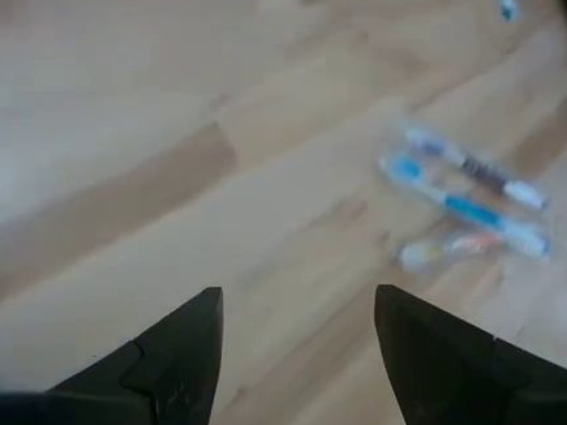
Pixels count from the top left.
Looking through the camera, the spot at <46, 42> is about 18cm away.
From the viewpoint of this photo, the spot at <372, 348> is 26cm away.
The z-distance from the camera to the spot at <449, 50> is 35cm.
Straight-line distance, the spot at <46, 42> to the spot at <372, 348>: 24cm.
